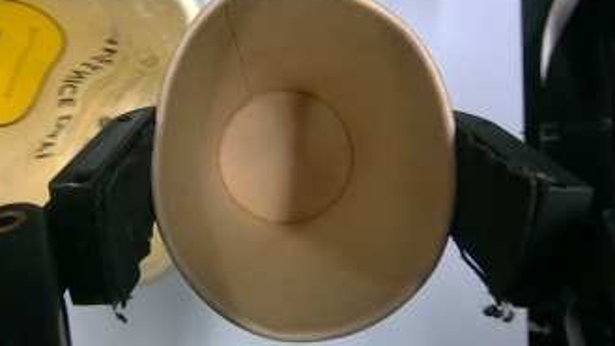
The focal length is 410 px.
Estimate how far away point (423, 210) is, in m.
0.092
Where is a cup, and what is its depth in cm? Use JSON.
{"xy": [301, 159], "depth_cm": 15.4}
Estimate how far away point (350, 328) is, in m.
0.082
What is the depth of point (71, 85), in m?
0.299
